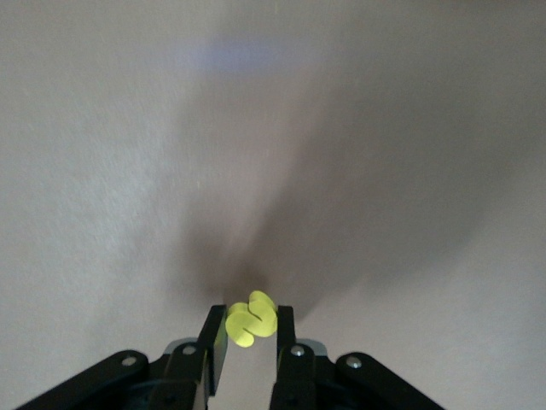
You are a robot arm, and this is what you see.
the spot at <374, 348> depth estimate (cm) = 18.0
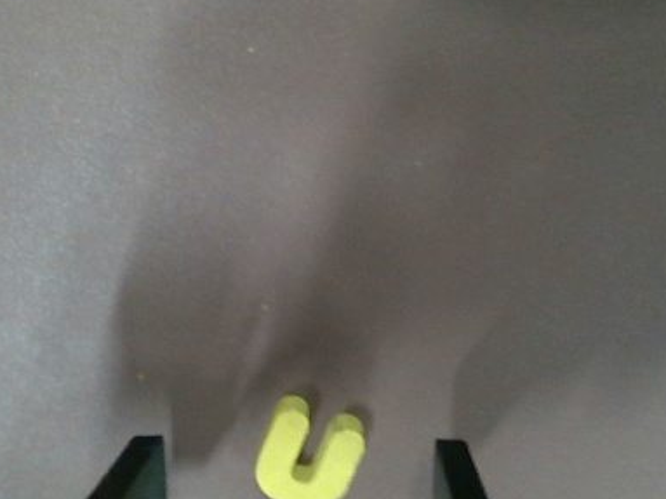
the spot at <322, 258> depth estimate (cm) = 16.1
